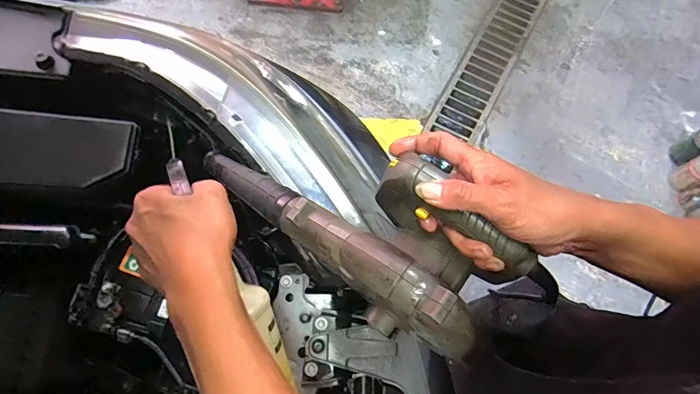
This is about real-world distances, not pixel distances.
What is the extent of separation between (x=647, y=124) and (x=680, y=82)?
27.9cm

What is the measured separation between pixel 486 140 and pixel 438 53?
0.50 m

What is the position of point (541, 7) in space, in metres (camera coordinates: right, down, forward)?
(0.982, -0.969, 2.044)

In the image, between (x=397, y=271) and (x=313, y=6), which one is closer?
(x=397, y=271)

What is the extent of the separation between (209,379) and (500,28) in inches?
85.43

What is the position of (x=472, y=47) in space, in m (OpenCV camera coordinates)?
(0.593, -0.727, 1.938)

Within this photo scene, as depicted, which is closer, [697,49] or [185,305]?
[185,305]

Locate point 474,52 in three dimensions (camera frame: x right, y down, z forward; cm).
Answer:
(59.9, -69.8, 192.9)

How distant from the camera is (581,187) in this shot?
167.0 centimetres

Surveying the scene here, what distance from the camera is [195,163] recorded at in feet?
2.44

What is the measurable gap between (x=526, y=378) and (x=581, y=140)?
1.71 meters

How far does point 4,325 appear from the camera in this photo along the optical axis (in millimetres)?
552

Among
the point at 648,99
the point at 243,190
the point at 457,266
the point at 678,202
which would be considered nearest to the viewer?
the point at 457,266

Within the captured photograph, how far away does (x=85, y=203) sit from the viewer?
1.948 feet

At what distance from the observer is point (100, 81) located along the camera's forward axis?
0.66m

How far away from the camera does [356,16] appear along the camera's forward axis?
6.432 feet

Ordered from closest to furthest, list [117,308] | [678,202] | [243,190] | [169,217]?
[169,217] → [243,190] → [117,308] → [678,202]

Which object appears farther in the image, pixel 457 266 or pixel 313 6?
pixel 313 6

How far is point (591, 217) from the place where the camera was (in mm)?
300

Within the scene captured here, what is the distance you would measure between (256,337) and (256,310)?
0.305 ft

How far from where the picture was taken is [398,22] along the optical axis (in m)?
1.97

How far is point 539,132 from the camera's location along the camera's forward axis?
5.810 ft

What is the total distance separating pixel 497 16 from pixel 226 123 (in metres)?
1.90
